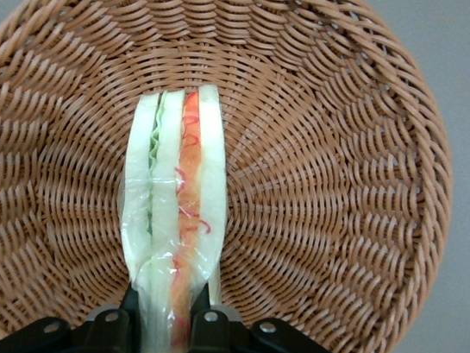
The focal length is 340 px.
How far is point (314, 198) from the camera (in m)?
0.226
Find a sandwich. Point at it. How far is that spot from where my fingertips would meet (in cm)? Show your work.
Where the fingertips would meet: at (171, 291), depth ≈ 16.3 cm
Sandwich: at (176, 223), depth ≈ 15.0 cm
Forward = object depth - fingertip depth = 15.0 - 16.3 = -1.3 cm
Right of the fingertips ≈ 0.3 cm
Down from the fingertips ≈ -3.5 cm
Straight-line distance = √(forward² + right² + down²) = √((-1.3)² + 0.3² + (-3.5)²) = 3.7 cm
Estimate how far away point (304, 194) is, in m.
0.227
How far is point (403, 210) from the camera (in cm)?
19.5
